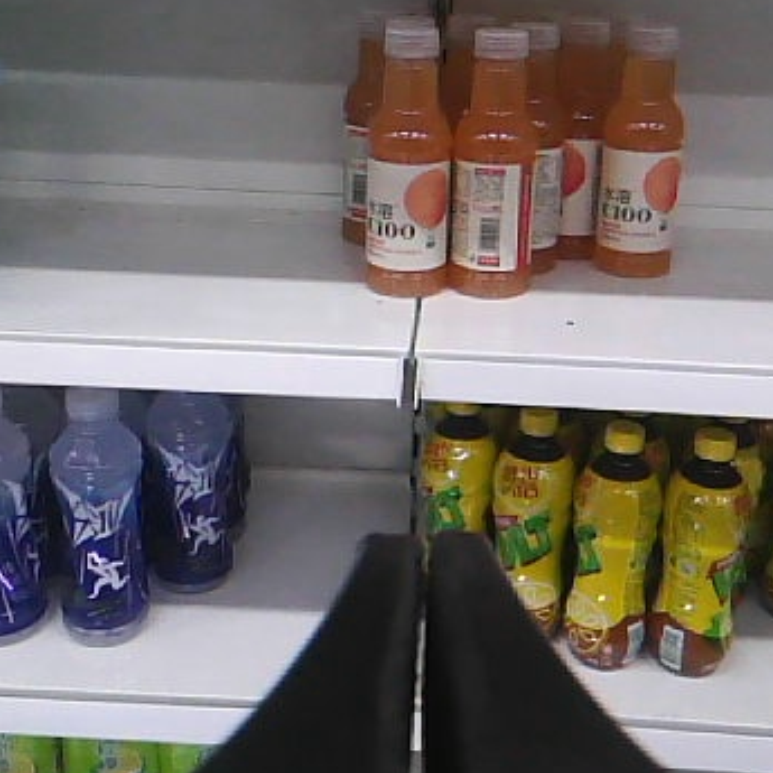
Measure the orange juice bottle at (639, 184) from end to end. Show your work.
True span ≈ 19.9 cm
Edges: (630, 277), (655, 22)
Span in the image = sqrt((655 - 630)^2 + (277 - 22)^2) = 256 px
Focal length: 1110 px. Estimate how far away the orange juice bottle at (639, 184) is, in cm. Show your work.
Depth = focal length * true span / span in the image = 1110 * 19.9 / 256 = 86.3 cm
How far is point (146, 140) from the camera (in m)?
1.044
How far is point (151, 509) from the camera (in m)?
0.959
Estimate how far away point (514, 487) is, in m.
0.883
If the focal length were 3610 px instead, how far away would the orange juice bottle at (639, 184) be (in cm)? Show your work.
Depth = focal length * true span / span in the image = 3610 * 19.9 / 256 = 280.6 cm
